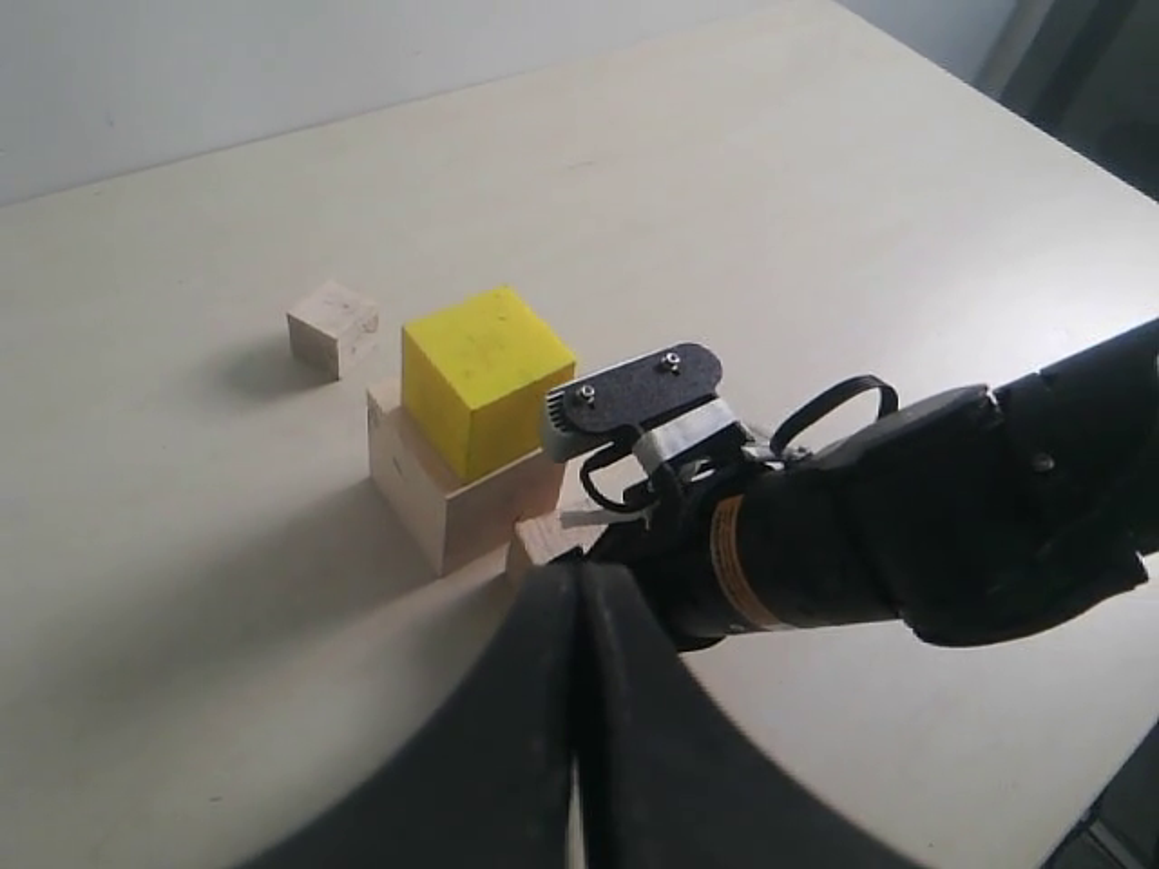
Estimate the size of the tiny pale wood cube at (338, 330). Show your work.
True size ≈ 5.4 cm
Edges: (294, 307), (371, 348)
Size in the image = √((371 - 294)² + (348 - 307)²) = 87 px
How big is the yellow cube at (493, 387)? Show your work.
True size ≈ 8.3 cm
Edges: (441, 312), (536, 448)
Size in the image = √((536 - 441)² + (448 - 312)²) = 166 px
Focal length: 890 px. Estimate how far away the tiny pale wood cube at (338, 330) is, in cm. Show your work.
Distance from the camera = focal length · true size / size in the image = 890 · 5.4 / 87 = 55.2 cm
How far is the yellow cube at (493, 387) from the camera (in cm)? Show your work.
Distance from the camera = focal length · true size / size in the image = 890 · 8.3 / 166 = 44.5 cm
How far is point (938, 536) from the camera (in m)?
0.26
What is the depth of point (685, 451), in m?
0.35
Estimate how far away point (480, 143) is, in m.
0.76
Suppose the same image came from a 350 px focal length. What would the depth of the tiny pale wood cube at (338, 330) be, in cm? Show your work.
Distance from the camera = focal length · true size / size in the image = 350 · 5.4 / 87 = 21.7 cm
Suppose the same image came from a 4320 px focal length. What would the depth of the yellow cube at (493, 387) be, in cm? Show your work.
Distance from the camera = focal length · true size / size in the image = 4320 · 8.3 / 166 = 216.0 cm
